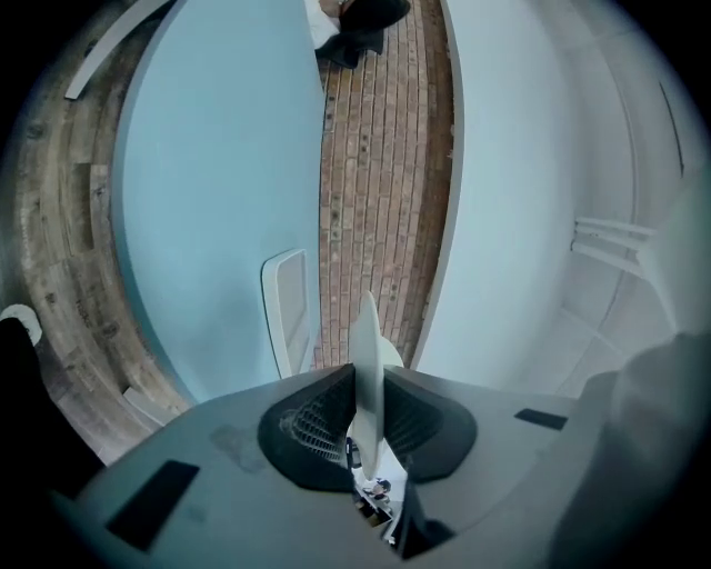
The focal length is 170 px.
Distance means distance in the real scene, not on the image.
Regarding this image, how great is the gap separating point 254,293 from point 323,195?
0.687m

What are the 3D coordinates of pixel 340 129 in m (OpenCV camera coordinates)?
(-0.085, -0.753, 0.644)

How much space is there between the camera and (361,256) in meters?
0.901

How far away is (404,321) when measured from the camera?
1.095 meters

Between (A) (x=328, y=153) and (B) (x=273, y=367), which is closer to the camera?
(B) (x=273, y=367)

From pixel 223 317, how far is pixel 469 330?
1270 millimetres

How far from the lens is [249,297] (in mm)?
234

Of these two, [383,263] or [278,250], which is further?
[383,263]

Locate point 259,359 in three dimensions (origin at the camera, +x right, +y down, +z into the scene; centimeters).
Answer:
(-17.4, 13.4, 25.8)

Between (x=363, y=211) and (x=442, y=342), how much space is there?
3.139 ft

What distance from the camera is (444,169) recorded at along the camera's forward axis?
744 mm

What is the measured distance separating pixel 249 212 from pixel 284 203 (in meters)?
0.159

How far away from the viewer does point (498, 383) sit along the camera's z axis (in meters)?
1.385

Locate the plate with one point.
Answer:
(367, 366)

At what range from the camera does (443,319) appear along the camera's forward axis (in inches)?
37.17

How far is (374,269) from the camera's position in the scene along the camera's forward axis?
0.936m

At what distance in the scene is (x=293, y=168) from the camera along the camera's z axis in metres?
0.375
